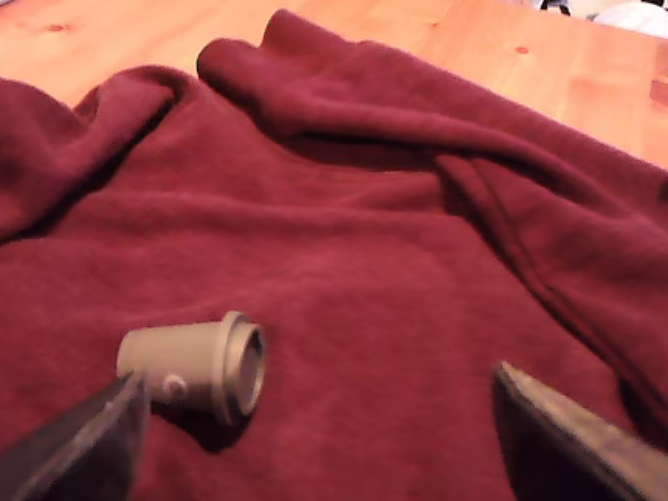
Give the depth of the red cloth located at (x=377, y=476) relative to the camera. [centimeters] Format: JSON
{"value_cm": 22.2}

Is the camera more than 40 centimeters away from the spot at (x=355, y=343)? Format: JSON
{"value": false}

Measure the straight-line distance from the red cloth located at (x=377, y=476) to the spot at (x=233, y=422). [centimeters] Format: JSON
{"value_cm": 4.8}

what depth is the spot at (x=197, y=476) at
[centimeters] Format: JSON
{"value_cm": 21.2}

